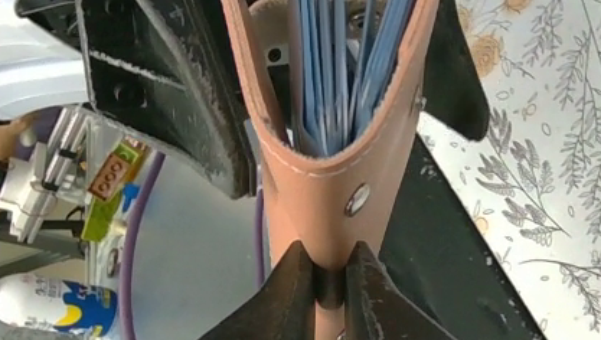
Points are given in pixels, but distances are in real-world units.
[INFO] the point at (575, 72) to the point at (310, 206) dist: 235 millimeters
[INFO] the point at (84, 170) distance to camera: 1298 millimeters
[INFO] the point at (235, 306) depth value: 525 millimeters
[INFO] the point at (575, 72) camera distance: 304 millimeters
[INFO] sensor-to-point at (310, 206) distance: 120 millimeters
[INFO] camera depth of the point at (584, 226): 276 millimeters
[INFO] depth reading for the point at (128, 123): 209 millimeters
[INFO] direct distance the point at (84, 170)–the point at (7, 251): 1580 millimeters
